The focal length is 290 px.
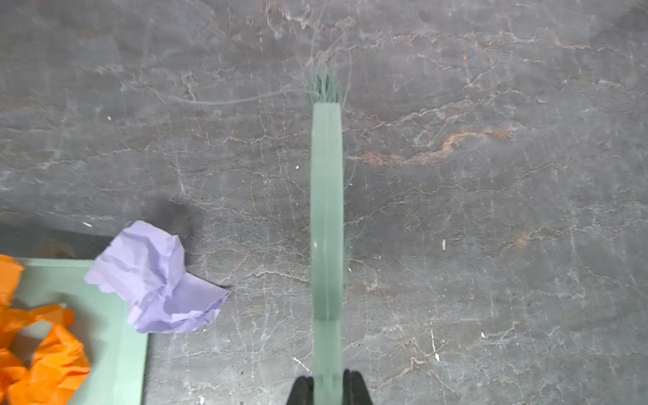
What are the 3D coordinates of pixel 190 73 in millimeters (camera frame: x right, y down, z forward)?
(-103, -92, 232)

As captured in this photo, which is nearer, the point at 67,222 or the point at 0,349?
the point at 0,349

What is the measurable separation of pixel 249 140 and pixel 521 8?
31.9cm

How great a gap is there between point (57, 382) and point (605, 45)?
1.886 ft

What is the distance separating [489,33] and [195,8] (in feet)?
0.91

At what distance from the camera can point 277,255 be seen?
0.22 m

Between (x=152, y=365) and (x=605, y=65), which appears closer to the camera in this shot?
(x=152, y=365)

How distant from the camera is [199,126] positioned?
22.7 centimetres

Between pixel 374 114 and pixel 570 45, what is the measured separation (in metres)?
0.26

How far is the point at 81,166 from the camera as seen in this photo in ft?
0.67

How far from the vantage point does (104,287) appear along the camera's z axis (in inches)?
7.29

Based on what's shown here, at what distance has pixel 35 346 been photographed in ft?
0.59

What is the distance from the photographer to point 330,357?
0.256 feet

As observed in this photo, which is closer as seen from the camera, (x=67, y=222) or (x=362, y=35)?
(x=67, y=222)

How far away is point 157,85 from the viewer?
0.23m

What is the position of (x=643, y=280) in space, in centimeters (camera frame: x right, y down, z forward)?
(33.9, 7.8, 30.3)

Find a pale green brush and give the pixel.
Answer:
(327, 188)

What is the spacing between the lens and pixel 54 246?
0.635 feet
